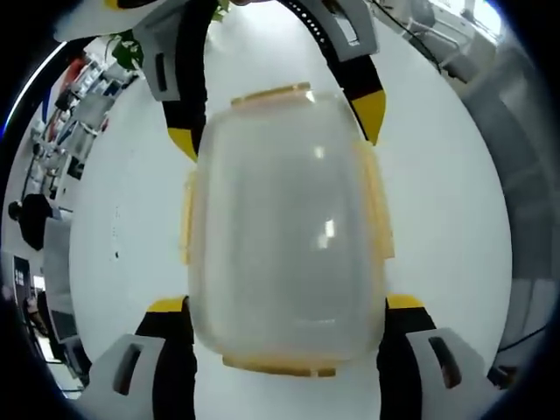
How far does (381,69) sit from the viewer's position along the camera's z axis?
0.612ft

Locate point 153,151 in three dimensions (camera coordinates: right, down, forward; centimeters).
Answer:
(-21.9, -9.8, 24.2)

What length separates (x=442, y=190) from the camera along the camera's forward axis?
0.134m

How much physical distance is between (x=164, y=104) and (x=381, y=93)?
0.447ft

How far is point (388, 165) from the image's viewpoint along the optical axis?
154 millimetres

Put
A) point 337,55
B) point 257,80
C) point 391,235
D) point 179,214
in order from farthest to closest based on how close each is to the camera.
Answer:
1. point 257,80
2. point 179,214
3. point 391,235
4. point 337,55

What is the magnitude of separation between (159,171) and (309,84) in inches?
9.44

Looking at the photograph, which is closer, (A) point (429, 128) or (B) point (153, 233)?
(A) point (429, 128)

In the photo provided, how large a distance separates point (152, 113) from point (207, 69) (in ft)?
0.504

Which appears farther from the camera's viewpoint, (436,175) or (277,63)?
(277,63)

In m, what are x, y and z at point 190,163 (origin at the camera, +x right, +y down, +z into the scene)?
(-0.119, -0.060, 0.208)

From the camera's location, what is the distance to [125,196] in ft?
0.778

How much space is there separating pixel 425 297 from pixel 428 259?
34mm

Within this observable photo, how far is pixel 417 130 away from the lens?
15.4 cm

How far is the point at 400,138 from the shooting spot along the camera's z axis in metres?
0.157

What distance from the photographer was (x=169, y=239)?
0.613 ft

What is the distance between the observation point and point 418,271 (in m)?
0.124
